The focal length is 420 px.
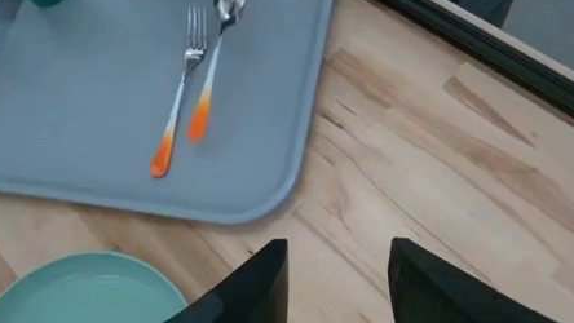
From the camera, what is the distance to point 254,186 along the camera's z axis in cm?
42.6

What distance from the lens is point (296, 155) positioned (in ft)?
1.340

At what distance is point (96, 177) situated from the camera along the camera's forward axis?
0.468m

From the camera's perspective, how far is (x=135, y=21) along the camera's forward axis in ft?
1.825

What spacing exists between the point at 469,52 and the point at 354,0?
147mm

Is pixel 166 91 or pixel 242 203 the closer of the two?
pixel 242 203

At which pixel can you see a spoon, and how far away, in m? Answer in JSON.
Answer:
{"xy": [211, 67], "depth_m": 0.495}

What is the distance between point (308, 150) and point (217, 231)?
0.402 ft

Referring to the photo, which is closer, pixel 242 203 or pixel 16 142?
pixel 242 203

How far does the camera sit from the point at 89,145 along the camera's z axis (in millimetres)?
489

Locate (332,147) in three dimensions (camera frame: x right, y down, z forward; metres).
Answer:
(0.047, -0.013, 0.429)

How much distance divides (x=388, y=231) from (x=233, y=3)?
277 millimetres

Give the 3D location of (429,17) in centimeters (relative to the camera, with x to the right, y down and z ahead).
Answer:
(15.2, -15.3, 45.1)

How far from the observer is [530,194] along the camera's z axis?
371mm

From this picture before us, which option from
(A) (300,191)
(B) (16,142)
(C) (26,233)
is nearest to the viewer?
(A) (300,191)

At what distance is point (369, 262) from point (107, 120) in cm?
33.8

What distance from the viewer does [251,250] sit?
403 mm

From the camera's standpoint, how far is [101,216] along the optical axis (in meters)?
0.451
